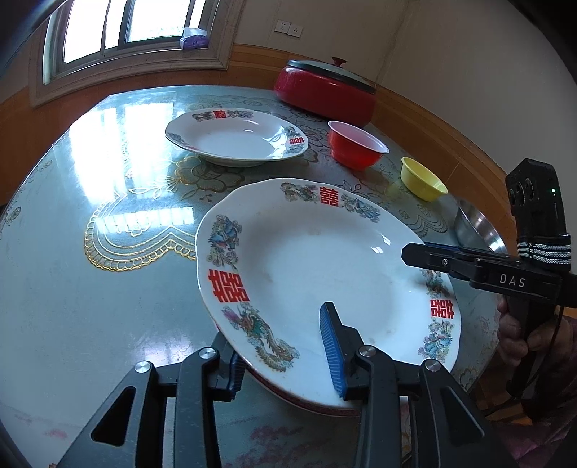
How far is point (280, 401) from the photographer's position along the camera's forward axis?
0.397ft

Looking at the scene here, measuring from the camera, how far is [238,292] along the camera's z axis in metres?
0.112

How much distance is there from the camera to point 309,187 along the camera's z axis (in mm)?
201

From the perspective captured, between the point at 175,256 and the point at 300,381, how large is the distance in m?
0.142

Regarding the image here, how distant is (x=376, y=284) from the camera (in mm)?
176

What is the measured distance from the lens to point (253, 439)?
0.328 ft

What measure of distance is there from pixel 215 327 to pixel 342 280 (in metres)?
0.102

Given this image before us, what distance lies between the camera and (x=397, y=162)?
48.7 centimetres

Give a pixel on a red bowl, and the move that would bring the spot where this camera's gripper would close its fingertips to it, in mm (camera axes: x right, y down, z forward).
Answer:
(355, 149), offset (108, -194, 181)

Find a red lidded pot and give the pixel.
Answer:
(325,92)

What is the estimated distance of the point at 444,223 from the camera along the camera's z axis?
1.145 ft

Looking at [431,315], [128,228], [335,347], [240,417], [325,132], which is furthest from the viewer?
[325,132]

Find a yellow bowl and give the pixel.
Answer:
(422, 178)

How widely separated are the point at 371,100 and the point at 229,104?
412 millimetres

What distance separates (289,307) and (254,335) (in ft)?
0.157

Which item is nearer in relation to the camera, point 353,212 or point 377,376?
point 377,376

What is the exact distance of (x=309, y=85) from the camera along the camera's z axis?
472 mm

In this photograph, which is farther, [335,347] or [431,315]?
[431,315]

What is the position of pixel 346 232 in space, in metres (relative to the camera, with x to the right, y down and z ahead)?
(0.055, -0.017, 0.202)

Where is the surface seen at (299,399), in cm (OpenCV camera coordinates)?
(0.4, 5.5, 6.8)

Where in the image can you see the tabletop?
[72, 288]

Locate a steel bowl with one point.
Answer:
[476, 230]
